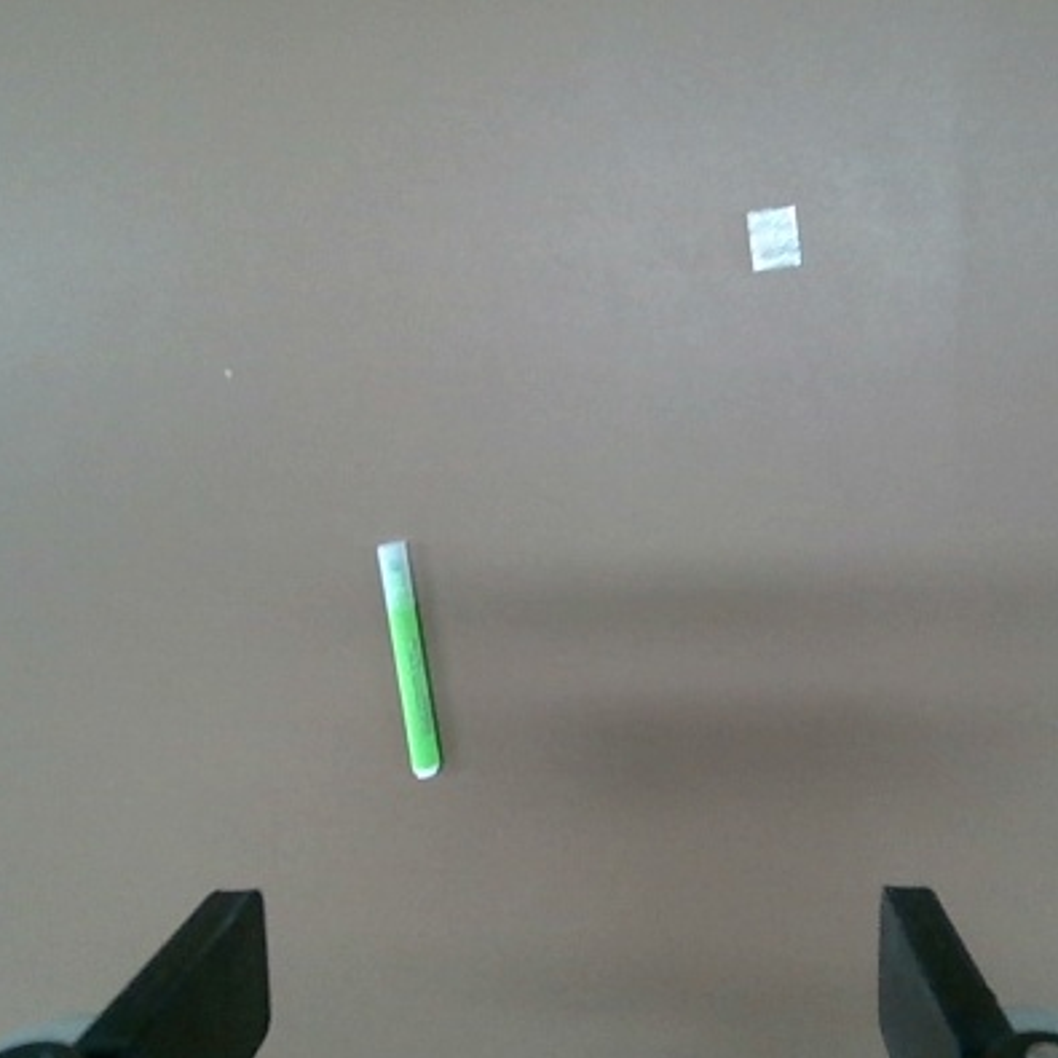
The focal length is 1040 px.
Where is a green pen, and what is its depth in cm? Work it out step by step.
Pixel: (392, 558)
Edges: (391, 542), (428, 777)
Size in pixels = √((428 − 391)² + (777 − 542)²) = 238 px
True size ≈ 13.3 cm
Depth = focal length × true size / size in pixels = 1040 × 13.3 / 238 = 58.1 cm
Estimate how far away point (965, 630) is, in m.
0.538
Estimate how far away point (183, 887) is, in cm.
61.6
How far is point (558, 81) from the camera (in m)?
0.525
